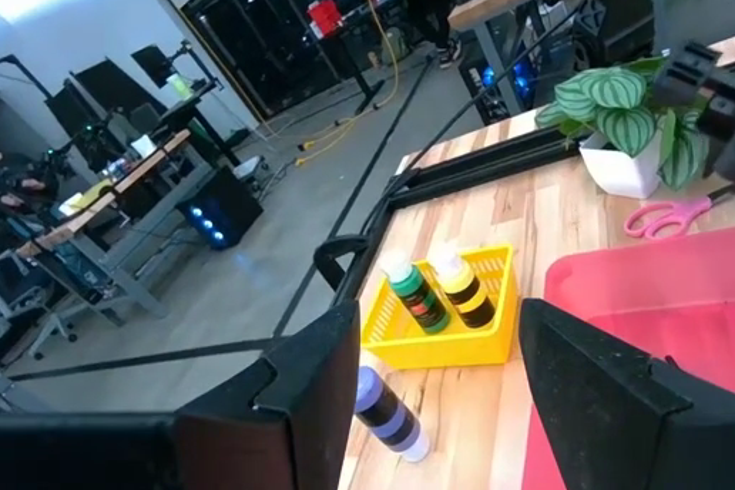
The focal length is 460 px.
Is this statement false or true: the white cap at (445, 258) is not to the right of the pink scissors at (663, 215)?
true
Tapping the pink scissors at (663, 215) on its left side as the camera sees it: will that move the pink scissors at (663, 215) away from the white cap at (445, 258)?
yes
